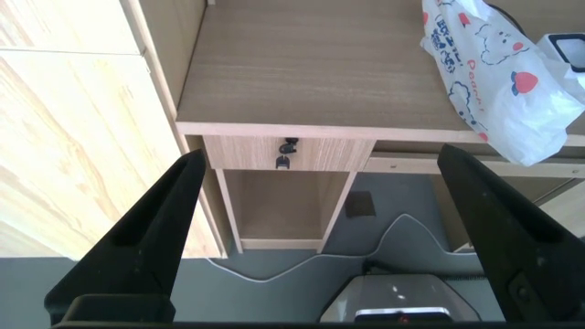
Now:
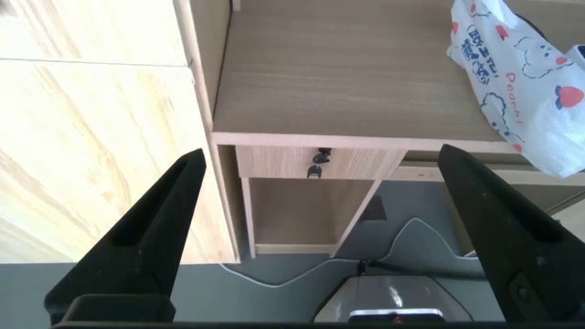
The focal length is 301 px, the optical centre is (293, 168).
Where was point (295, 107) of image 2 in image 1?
[261, 97]
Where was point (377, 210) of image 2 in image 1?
[367, 206]
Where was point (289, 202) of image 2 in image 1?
[275, 197]
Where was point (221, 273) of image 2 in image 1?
[209, 269]
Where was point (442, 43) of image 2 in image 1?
[417, 35]
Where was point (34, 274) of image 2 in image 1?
[23, 269]
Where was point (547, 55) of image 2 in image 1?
[504, 41]
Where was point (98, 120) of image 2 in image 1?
[61, 109]
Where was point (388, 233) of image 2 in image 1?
[377, 229]
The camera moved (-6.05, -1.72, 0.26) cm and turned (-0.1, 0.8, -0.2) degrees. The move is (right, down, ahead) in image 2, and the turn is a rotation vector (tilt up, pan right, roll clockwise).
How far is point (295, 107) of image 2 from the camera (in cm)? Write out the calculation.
Same point in image 1: (261, 97)
Lens distortion: small
With the camera's turn undone = (261, 97) rotated by (0.1, -0.8, 0.2) degrees = (257, 96)
Shift in x = 257 - 295 = -38 px
Pixels from centre = 257 - 293 = -36 px
Depth = (focal length × move right - pixels from centre × move ahead) / shift = (301 × (-6.05) - (-36) × 0.26) / (-38) = (-1821.05 - (-9.36)) / (-38) = -1811.69 / (-38) = 47.7 cm
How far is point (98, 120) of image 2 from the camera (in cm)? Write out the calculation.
Same point in image 1: (61, 109)
Lens distortion: small
With the camera's turn undone = (61, 109) rotated by (0.1, -0.8, 0.2) degrees = (54, 107)
Shift in x = 54 - 98 = -44 px
Pixels from centre = 54 - 293 = -239 px
Depth = (focal length × move right - pixels from centre × move ahead) / shift = (301 × (-6.05) - (-239) × 0.26) / (-44) = (-1821.05 - (-62.14)) / (-44) = -1758.91 / (-44) = 40.0 cm
